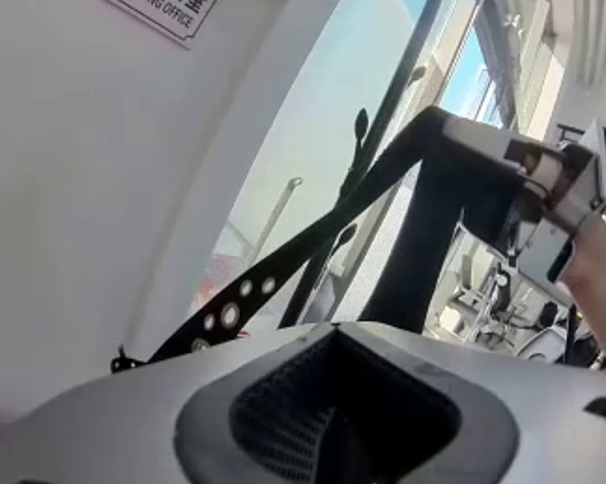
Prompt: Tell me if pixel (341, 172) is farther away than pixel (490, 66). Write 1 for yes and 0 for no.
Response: 0

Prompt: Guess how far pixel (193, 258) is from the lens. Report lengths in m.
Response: 0.54 meters

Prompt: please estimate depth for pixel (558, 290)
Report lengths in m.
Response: 0.19 meters

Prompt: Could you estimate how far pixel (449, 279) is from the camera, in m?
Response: 3.11 meters

